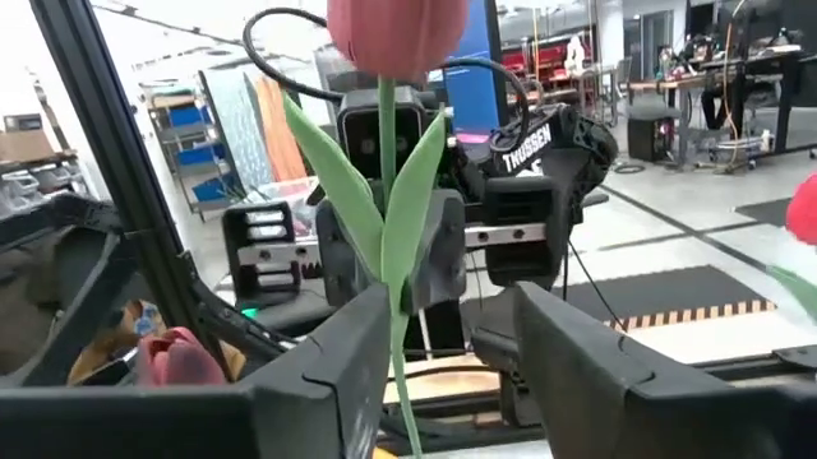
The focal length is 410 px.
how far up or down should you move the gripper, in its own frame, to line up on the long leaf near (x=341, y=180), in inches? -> 1.0 inches up
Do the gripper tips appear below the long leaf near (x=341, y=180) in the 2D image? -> Yes
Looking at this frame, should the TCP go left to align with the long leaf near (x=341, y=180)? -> Yes
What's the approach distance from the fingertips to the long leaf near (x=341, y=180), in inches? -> 1.4 inches
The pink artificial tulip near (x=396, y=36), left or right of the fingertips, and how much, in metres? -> 0.015 metres left
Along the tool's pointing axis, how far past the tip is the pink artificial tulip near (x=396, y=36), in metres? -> 0.017 metres
